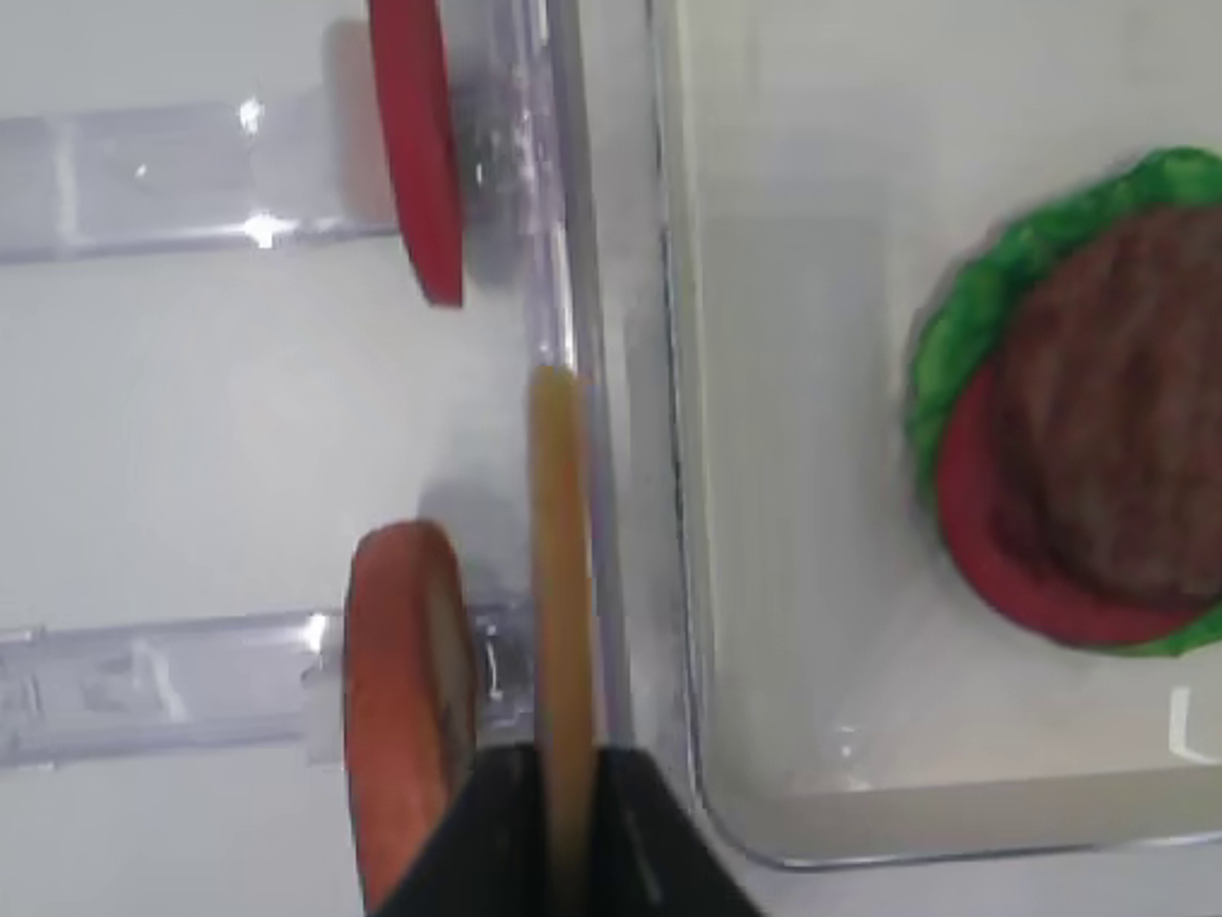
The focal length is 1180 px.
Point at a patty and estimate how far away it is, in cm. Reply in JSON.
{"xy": [1160, 362], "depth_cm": 25.4}
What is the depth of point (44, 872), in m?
0.315
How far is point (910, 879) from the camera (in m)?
0.314
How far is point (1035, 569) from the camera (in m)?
0.271
